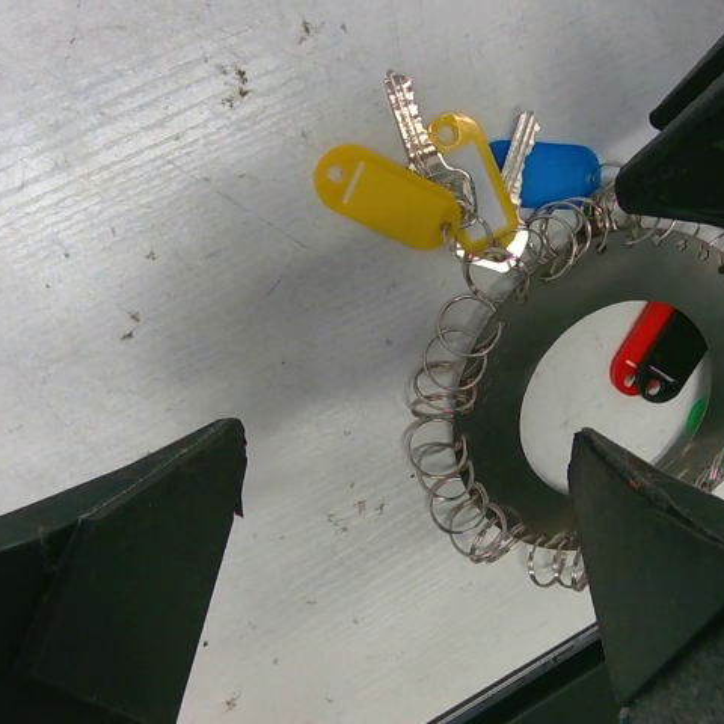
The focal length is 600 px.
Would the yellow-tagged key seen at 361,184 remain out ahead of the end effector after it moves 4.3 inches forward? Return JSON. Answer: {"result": false}
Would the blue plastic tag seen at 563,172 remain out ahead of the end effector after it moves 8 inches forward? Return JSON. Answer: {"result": false}
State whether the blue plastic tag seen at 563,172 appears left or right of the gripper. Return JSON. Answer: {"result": "right"}
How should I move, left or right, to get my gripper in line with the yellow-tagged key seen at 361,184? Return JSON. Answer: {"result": "left"}
